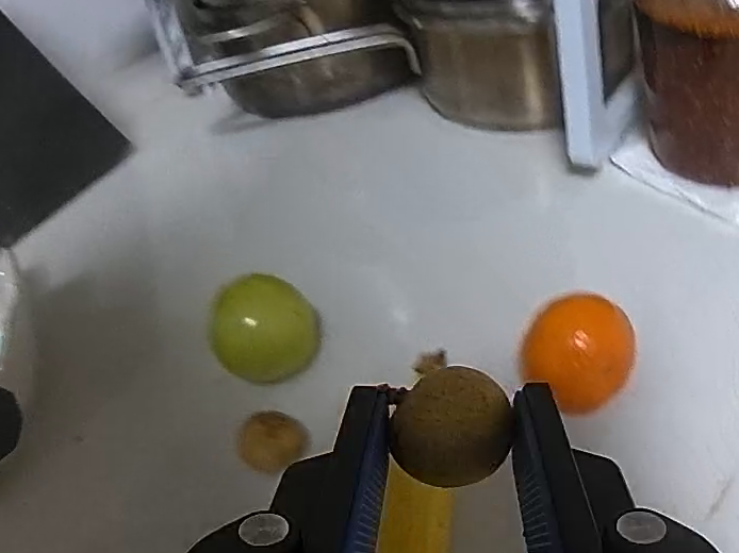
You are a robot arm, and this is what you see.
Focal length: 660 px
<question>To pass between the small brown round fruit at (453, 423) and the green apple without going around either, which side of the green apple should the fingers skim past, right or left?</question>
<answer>right</answer>
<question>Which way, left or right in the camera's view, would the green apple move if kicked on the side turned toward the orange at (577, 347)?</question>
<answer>left</answer>
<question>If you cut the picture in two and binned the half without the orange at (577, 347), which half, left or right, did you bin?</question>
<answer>left</answer>
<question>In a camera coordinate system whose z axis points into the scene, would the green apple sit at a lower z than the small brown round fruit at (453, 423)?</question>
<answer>no</answer>
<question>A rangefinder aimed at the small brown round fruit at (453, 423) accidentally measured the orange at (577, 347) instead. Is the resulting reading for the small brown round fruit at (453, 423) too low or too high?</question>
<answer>too high</answer>
